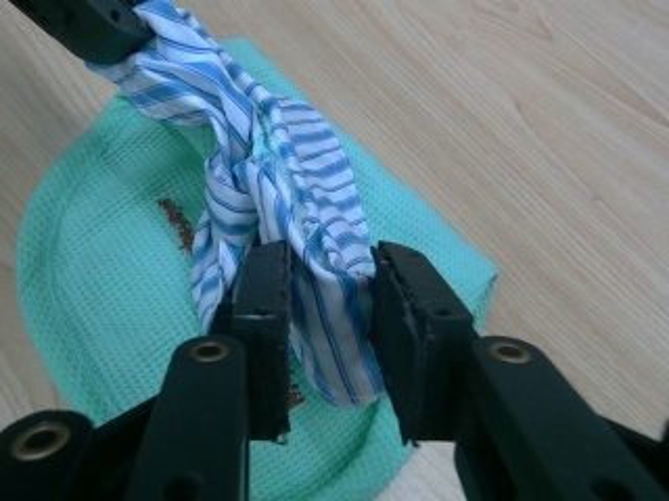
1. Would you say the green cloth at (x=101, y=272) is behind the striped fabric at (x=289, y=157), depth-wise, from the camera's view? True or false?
True.
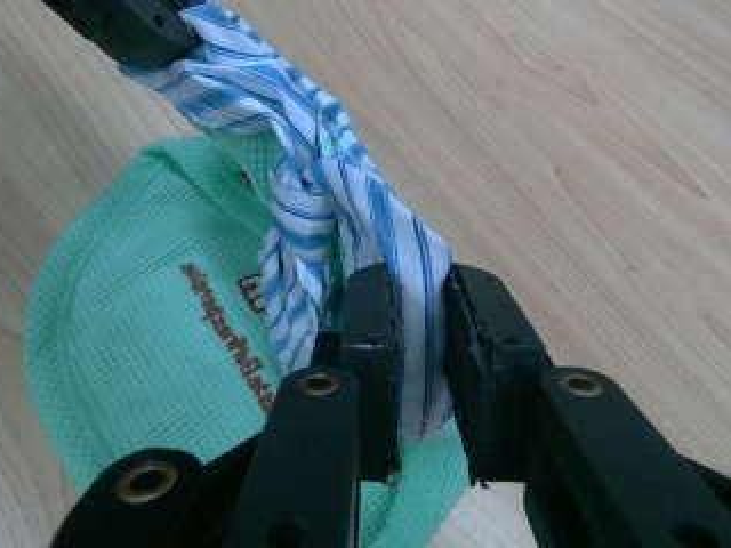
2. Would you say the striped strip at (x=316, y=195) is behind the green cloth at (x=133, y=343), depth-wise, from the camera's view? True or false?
False.
